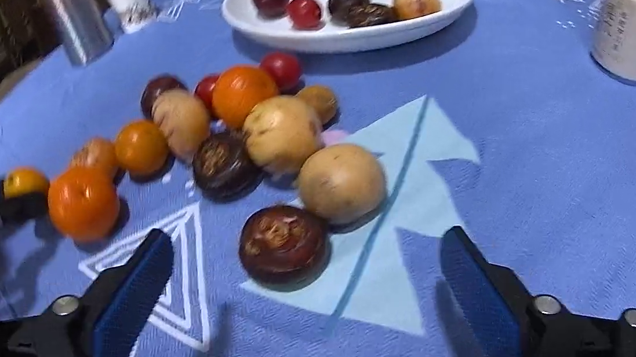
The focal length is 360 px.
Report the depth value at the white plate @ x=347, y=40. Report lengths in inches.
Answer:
The white plate @ x=347, y=40 sits about 10.0 inches away.
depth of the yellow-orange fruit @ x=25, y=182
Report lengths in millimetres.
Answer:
Roughly 178 millimetres from the viewpoint.
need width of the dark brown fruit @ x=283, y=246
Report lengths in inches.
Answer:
About 1.6 inches across.
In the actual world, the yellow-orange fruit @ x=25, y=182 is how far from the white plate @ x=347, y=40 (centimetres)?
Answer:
Somewhere around 24.8 centimetres.
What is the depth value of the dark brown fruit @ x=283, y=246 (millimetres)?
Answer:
Approximately 153 millimetres.
